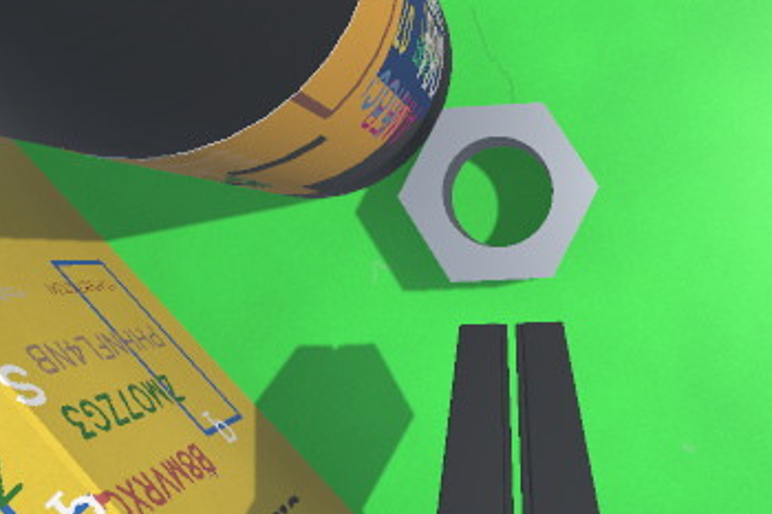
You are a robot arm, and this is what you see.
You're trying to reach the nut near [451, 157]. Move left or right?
left
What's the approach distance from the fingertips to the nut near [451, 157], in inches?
1.9
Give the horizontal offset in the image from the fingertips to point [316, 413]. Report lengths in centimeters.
left by 3.7
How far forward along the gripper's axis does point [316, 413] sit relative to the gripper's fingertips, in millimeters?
32
